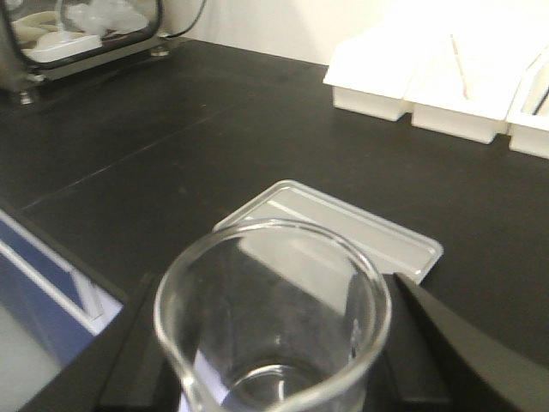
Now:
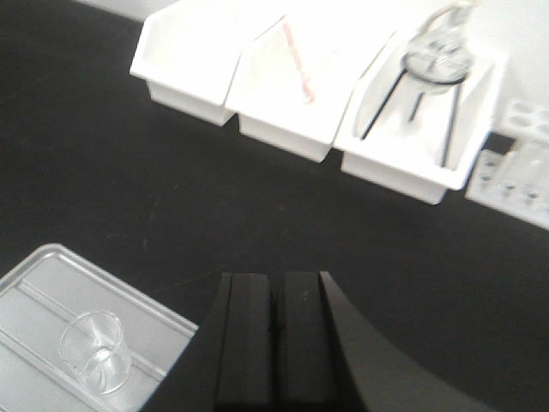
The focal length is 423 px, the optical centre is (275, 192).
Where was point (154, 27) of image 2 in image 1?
[341, 50]
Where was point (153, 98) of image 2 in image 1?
[335, 105]
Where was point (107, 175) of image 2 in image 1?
[312, 148]
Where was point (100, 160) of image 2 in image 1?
[305, 140]
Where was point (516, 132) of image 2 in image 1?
out of view
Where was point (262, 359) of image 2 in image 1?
on the gripper
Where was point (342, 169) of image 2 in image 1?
[510, 147]
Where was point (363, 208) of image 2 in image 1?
[535, 173]
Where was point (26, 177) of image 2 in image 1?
[255, 148]
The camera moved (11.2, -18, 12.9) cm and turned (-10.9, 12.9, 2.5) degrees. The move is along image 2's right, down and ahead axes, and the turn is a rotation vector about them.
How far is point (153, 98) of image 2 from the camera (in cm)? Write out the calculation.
Same point in image 1: (335, 105)
Lens distortion: small
Without the rotation = (335, 105) rotated by (10.9, -12.9, -2.5) degrees = (234, 16)
Parallax in y = 16 − 98 = -82 px
Pixels from centre = 16 − 192 = -176 px
Depth = (focal length × move down − pixels from centre × move ahead) / parallax = (423 × (-18) − (-176) × 12.9) / (-82) = (-7614 − (-2270.4)) / (-82) = -5343.6 / (-82) = 65.2 cm
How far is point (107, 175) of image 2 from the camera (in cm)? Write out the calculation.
Same point in image 1: (312, 148)
Lens distortion: small
Without the rotation = (312, 148) rotated by (10.9, -12.9, -2.5) degrees = (212, 64)
Parallax in y = 64 − 175 = -111 px
Pixels from centre = 64 − 192 = -128 px
Depth = (focal length × move down − pixels from centre × move ahead) / parallax = (423 × (-18) − (-128) × 12.9) / (-111) = (-7614 − (-1651.2)) / (-111) = -5962.8 / (-111) = 53.7 cm
